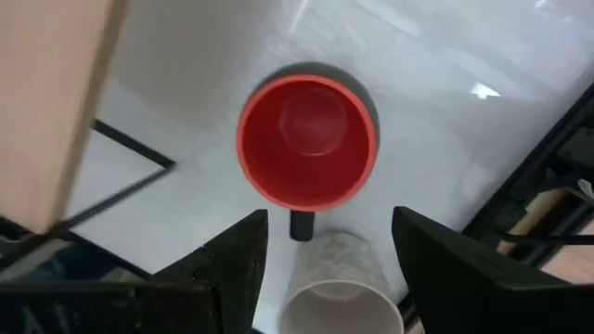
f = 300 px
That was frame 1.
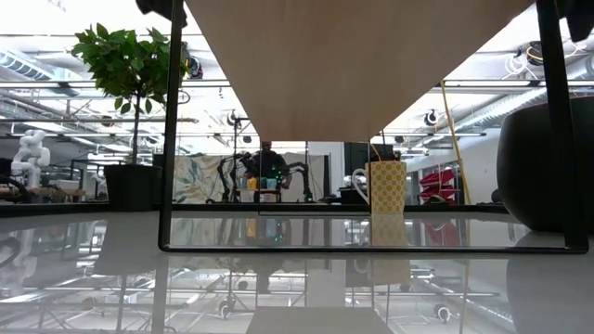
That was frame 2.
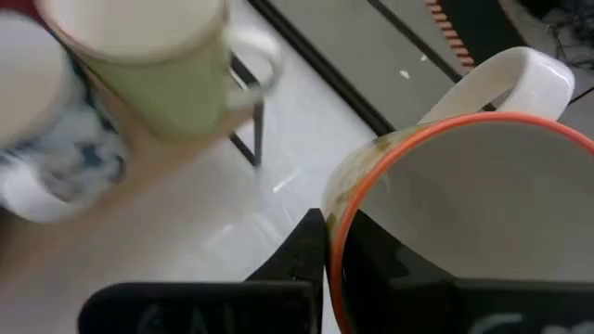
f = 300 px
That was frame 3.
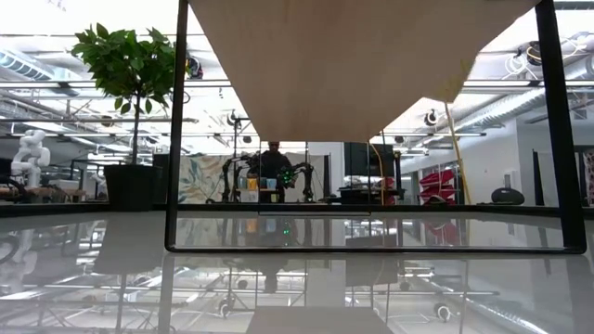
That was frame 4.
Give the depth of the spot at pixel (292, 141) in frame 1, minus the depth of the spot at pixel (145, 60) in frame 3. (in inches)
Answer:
5.5
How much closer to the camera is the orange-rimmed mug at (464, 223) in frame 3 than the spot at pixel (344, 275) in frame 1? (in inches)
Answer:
4.8
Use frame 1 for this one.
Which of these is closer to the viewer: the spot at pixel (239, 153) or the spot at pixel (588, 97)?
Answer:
spot at pixel (239, 153)
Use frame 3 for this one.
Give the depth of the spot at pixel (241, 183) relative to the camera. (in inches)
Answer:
15.6
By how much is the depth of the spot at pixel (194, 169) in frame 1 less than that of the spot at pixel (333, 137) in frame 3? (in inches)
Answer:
4.8
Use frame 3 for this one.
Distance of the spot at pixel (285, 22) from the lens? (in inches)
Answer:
19.2
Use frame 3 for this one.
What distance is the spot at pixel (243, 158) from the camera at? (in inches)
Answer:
16.1
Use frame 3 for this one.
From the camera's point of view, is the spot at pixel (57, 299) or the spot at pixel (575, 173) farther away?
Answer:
spot at pixel (57, 299)
